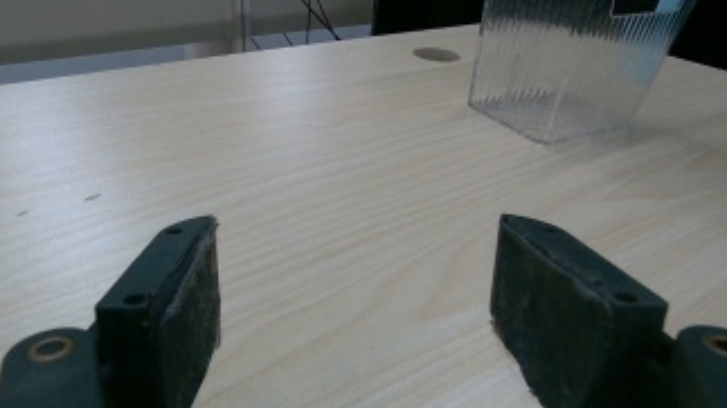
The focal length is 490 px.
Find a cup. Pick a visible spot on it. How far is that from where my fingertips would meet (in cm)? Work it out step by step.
Where the fingertips would meet: pixel (361, 246), depth: about 11.4 cm
Cup: pixel (579, 34), depth: about 29.3 cm
Ahead = object depth - fingertip depth = 29.3 - 11.4 = 17.9 cm
Right of the fingertips: about 14.7 cm
Down from the fingertips: about -11.6 cm
Distance = sqrt(ahead^2 + right^2 + down^2) = sqrt(17.9^2 + 14.7^2 + (-11.6)^2) = 25.9 cm
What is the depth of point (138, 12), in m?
1.477
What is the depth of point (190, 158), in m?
0.296
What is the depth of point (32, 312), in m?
0.190
